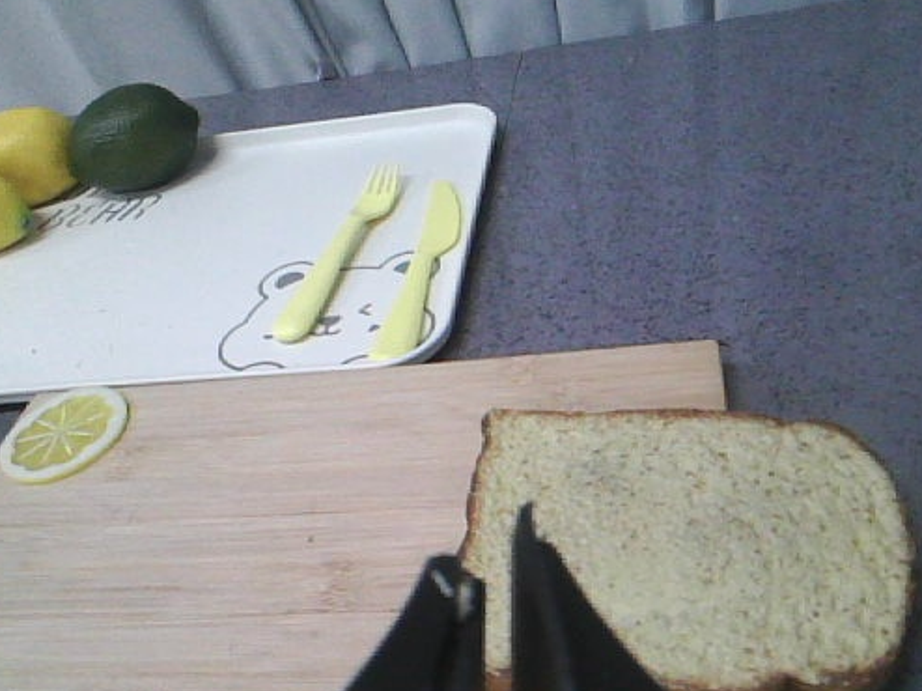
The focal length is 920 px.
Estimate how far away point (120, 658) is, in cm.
32.5
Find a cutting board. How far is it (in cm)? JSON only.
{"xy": [122, 632], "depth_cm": 33.3}
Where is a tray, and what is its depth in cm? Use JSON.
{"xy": [152, 286], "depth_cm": 53.4}
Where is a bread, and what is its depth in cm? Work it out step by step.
Pixel: (736, 542)
Opposite edges: (461, 554), (912, 580)
Size in the image = sqrt((912 - 461)**2 + (580 - 554)**2) = 452 px
Actual size ~ 13.8 cm
Depth = focal length * actual size / size in the image = 920 * 13.8 / 452 = 28.1 cm
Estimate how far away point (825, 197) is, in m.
0.478
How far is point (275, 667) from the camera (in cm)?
30.9
